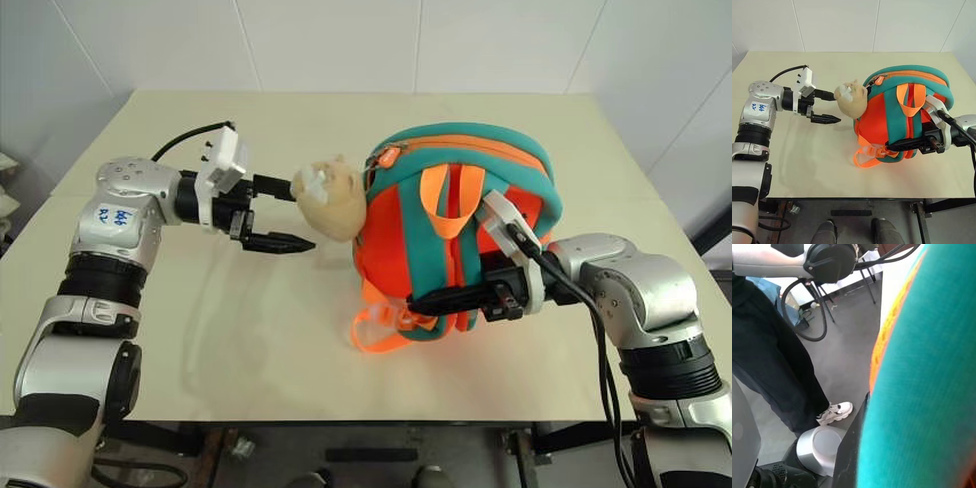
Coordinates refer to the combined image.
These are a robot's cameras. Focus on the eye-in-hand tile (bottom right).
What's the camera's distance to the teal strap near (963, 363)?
Approximately 4.6 cm

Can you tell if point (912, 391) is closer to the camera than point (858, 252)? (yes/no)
Yes

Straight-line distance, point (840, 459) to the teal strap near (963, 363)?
Approximately 4.2 cm

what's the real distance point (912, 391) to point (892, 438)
Approximately 1.1 cm

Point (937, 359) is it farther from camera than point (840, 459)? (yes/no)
No

